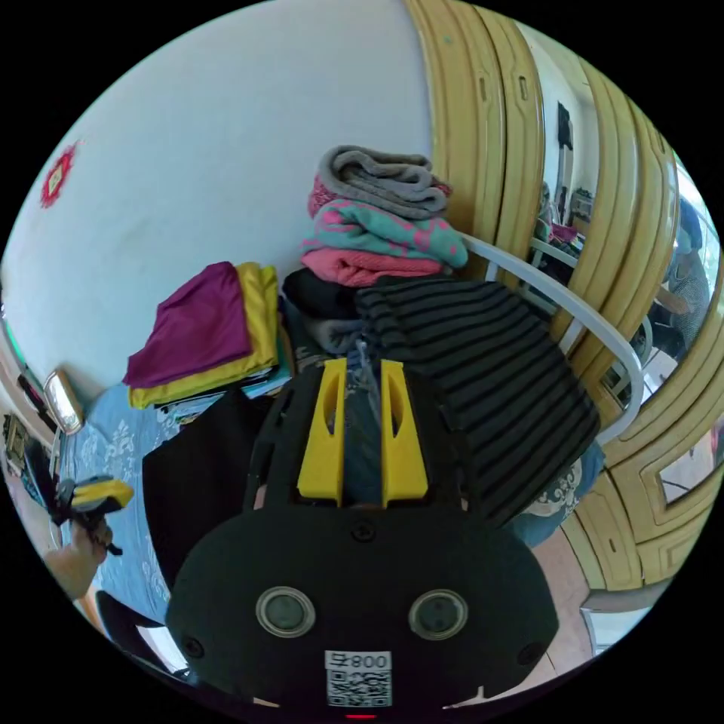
- which one is more distant the spot at 498,288 or the spot at 416,449
- The spot at 498,288 lies farther out.
- which one is more distant the spot at 351,340 or the spot at 428,544
- The spot at 351,340 lies farther out.
- which one is more distant the spot at 409,538 or the spot at 409,477
- The spot at 409,477 lies farther out.
- How far from the camera would you say the spot at 292,481 is in centimeters?
- 6.0cm from the camera.
